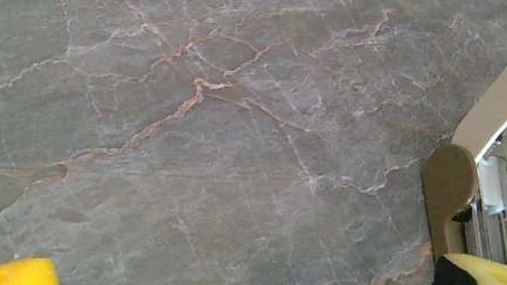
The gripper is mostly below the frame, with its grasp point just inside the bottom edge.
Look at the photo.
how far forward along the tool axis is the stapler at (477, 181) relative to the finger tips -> 67 mm
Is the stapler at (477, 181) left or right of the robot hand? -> right
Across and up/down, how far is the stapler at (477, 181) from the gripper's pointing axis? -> right 83 mm and down 20 mm
